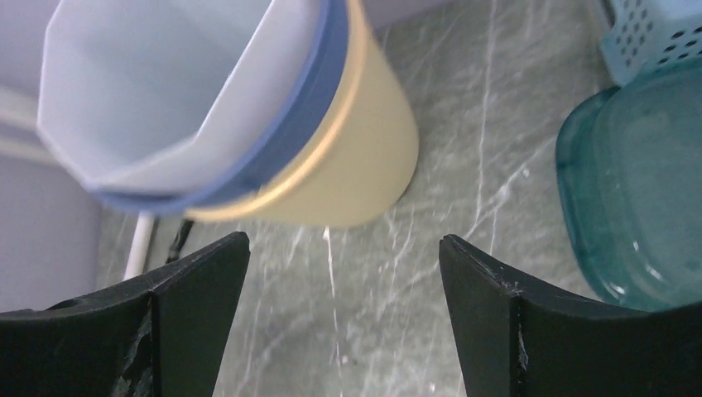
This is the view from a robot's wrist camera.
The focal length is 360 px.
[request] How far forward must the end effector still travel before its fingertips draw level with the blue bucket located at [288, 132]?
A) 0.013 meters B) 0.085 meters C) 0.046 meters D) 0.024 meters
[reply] B) 0.085 meters
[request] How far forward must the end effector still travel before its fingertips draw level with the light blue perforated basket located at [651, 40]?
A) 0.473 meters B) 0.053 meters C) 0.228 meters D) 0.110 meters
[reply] C) 0.228 meters
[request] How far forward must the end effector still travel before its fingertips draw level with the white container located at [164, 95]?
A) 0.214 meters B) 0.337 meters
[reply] A) 0.214 meters
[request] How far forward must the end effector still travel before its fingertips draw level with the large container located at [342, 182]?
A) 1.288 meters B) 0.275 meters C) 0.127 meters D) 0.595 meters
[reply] C) 0.127 meters
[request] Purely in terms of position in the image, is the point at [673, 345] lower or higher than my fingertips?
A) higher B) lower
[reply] B) lower
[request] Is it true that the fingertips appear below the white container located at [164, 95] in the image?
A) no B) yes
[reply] B) yes
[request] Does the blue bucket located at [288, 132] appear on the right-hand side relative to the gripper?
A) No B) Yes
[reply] A) No
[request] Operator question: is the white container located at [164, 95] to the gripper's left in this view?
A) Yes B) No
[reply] A) Yes
